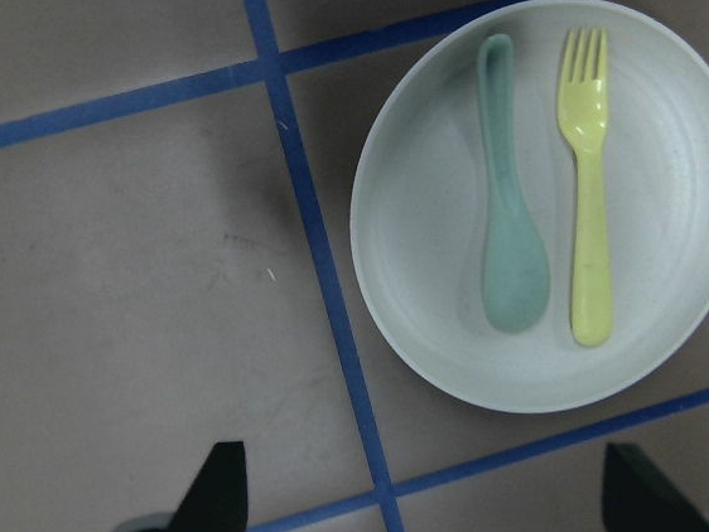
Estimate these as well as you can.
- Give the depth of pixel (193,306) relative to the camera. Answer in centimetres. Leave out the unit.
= 31
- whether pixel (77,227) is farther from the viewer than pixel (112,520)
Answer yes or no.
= no
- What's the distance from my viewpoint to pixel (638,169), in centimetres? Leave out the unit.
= 31
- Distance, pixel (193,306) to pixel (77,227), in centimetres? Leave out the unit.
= 7
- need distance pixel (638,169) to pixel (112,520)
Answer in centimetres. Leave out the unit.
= 35
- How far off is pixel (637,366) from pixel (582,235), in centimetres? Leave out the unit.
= 9
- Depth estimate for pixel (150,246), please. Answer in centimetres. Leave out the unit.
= 30
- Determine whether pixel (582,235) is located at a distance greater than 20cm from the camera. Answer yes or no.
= yes
